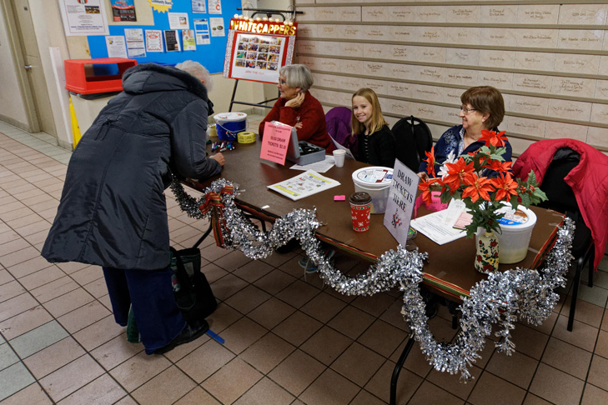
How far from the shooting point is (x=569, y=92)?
309cm

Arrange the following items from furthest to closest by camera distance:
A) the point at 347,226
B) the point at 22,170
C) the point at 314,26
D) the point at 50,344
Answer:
the point at 22,170, the point at 314,26, the point at 50,344, the point at 347,226

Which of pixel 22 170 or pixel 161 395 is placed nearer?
pixel 161 395

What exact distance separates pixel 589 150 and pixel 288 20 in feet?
10.8

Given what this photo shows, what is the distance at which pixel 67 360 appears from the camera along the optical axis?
256 cm

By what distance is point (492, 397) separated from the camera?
2200 mm

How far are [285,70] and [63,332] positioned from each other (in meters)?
2.36

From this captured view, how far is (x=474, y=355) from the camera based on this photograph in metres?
1.74

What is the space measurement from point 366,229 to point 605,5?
2243 mm

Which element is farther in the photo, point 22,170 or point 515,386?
point 22,170

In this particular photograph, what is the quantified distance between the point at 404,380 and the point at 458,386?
0.87ft

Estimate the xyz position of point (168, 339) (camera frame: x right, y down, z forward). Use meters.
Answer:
(-0.77, 0.77, 2.54)

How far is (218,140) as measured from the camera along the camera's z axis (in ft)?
11.5

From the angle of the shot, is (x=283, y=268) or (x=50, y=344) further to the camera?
(x=283, y=268)

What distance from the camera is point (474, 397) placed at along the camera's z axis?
220 centimetres

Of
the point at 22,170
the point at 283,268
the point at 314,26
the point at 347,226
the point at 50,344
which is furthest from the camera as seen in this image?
the point at 22,170

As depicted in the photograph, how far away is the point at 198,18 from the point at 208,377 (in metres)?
6.05

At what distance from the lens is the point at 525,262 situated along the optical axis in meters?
1.74

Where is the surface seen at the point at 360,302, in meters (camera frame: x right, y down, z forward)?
(0.37, 0.66, 2.97)

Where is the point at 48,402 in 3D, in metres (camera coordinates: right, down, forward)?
(-1.29, 1.02, 2.29)

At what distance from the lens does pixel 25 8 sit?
6.17 m

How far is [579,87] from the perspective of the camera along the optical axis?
120 inches

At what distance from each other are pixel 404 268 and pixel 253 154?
5.60 ft
